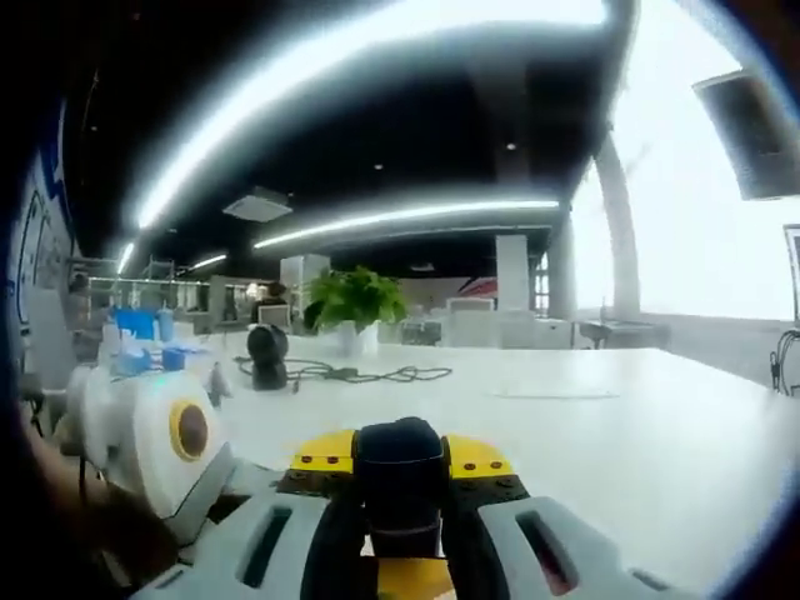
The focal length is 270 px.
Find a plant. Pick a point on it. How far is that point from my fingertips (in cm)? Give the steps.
Where the fingertips would meet: pixel (434, 414), depth: about 12.8 cm
Plant: pixel (363, 296), depth: about 83.8 cm
Forward = object depth - fingertip depth = 83.8 - 12.8 = 71.0 cm
Right of the fingertips: about -16.9 cm
Down from the fingertips: about -8.8 cm
Total distance = sqrt(forward^2 + right^2 + down^2) = sqrt(71.0^2 + (-16.9)^2 + (-8.8)^2) = 73.5 cm
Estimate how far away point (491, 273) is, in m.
4.791
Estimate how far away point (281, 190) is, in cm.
297.3
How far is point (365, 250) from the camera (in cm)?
495.2
